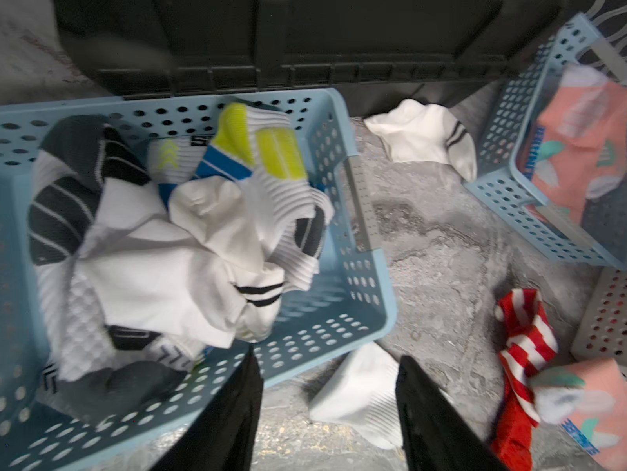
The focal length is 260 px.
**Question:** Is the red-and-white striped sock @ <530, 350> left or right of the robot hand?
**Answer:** right

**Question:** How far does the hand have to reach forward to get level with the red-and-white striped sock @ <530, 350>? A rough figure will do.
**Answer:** around 15 cm

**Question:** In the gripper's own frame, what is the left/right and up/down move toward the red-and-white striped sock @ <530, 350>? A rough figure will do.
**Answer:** right 24 cm, then down 18 cm

